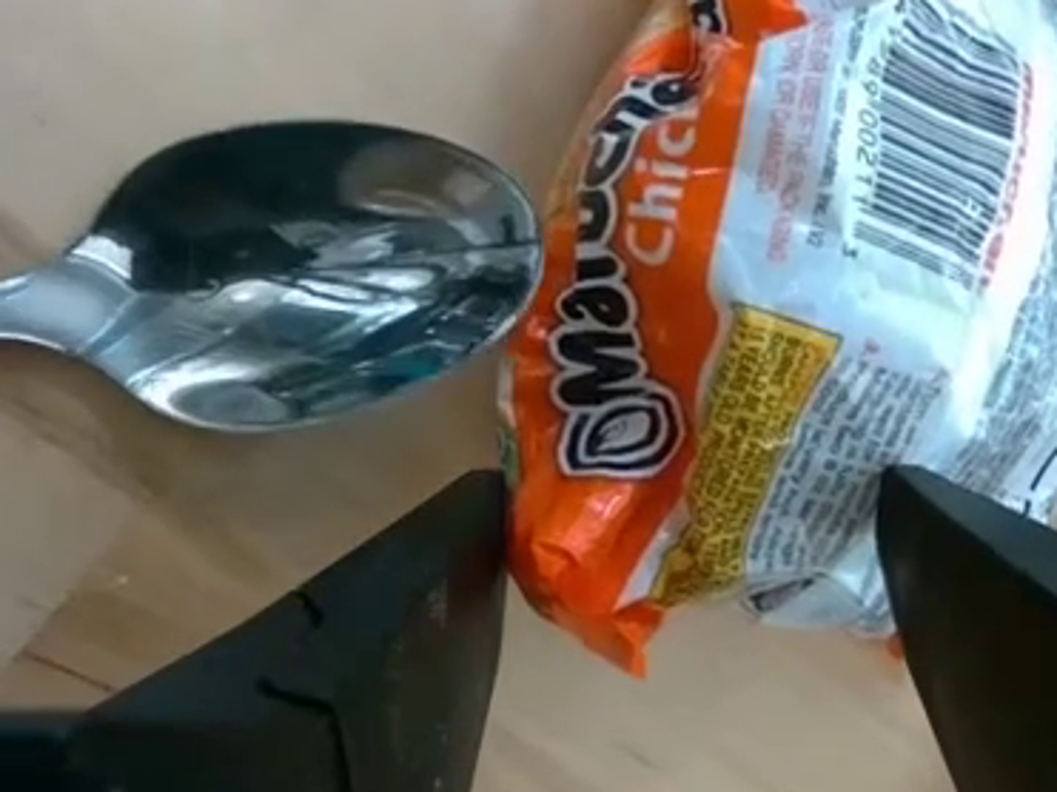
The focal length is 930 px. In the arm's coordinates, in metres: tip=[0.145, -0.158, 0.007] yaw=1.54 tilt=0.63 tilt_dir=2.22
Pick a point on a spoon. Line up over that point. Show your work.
Spoon: at (263, 314)
Going straight down, the gripper lands at: (716, 520)
Error right in the picture ≈ -0.049 m
Error up in the picture ≈ 0.024 m
Picture right, in the arm's axes = (cos(yaw), sin(yaw)) = (cos(1.54), sin(1.54)) = (0.031, 1.000)
Picture up, in the arm's axes = (-sin(yaw), cos(yaw)) = (-1.000, 0.031)
Move = error right × picture right + error up × picture up = -0.049 × (0.031, 1.000) + 0.024 × (-1.000, 0.031) = (-0.026, -0.048) m
Goal = tip + move = (0.145, -0.158) + (-0.026, -0.048) = (0.119, -0.206) m
Length of the move = √((-0.026)² + (-0.048)²) = 0.055 m
Lined up before moving (within 0.02 m)? 0.055 ≥ 0.02, so no
